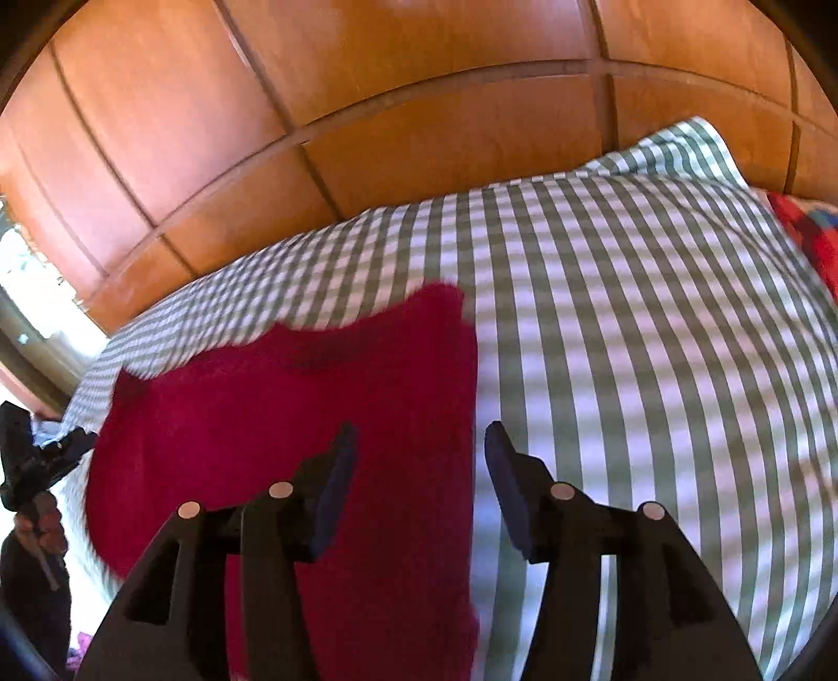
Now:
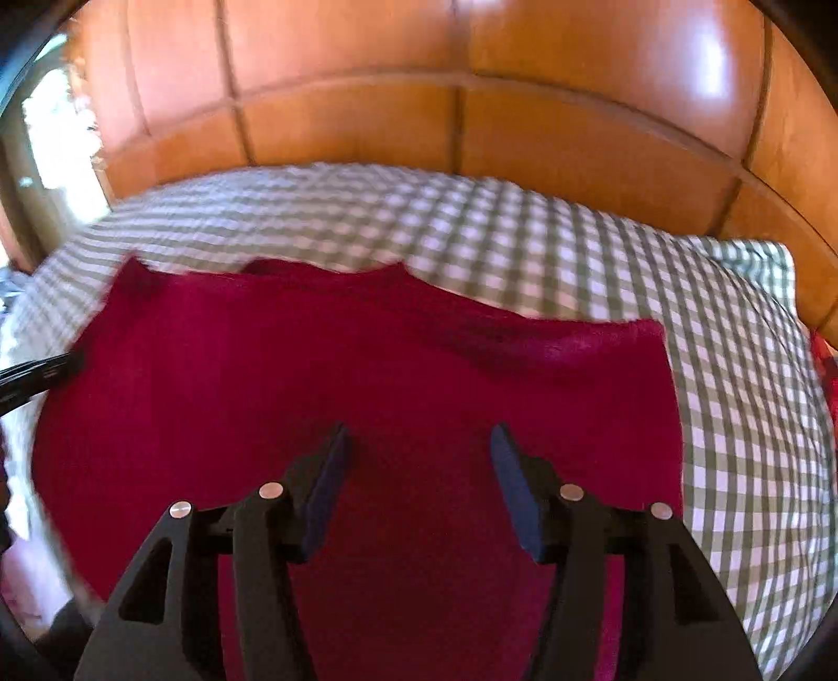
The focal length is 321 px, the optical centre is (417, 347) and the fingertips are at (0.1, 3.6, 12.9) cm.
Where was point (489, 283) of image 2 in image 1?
[349, 301]
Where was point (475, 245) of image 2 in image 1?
[342, 273]
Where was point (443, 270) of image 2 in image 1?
[318, 307]
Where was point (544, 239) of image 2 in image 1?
[398, 244]
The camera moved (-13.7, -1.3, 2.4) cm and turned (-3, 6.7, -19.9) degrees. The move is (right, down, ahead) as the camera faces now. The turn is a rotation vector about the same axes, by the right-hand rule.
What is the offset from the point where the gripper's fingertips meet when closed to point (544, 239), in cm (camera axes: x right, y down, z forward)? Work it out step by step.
Match in image 1: (398, 244)
Lens distortion: too large to triangulate
Estimated depth ≈ 27.2 cm
Right of the camera ≈ 12.0 cm
Down from the camera ≈ -10.1 cm
From the fingertips = (right, down, depth) - fingertips = (12.0, -10.1, 27.2) - (0.1, 3.6, 12.9) = (11.9, -13.7, 14.3) cm
Is that point where the fingertips would close? no
